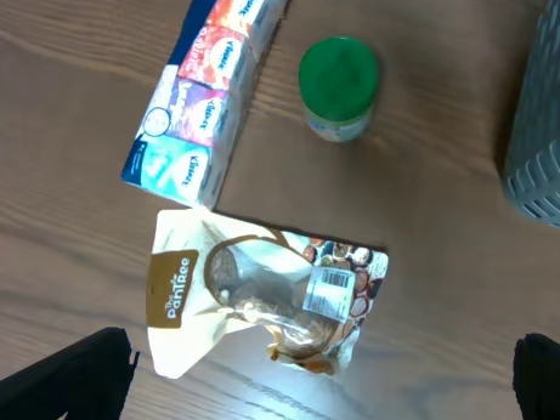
Q: Tell me: the crumpled beige pouch at (261, 299) or the spot at pixel (315, 22), which is nearer the camera?
A: crumpled beige pouch at (261, 299)
Q: If you stretched a string from the crumpled beige pouch at (261, 299) straight to the spot at pixel (154, 285), how long would it be in mm?
A: 109
Q: Of the spot at pixel (554, 194) and the green lid at (339, 81), which sits deeper in the scene?
A: green lid at (339, 81)
Q: I'd like the distance from the camera to the spot at pixel (154, 285). [mm]
A: 380
Q: Camera-wise, the spot at pixel (173, 380) or the spot at pixel (20, 78), which is closer?
A: spot at pixel (173, 380)
Q: Which has the larger distance to the camera, the spot at pixel (469, 154) or the spot at pixel (30, 393)?
A: spot at pixel (469, 154)
Q: Between the green lid at (339, 81) and the spot at pixel (469, 154), how far is it in mm?
A: 157
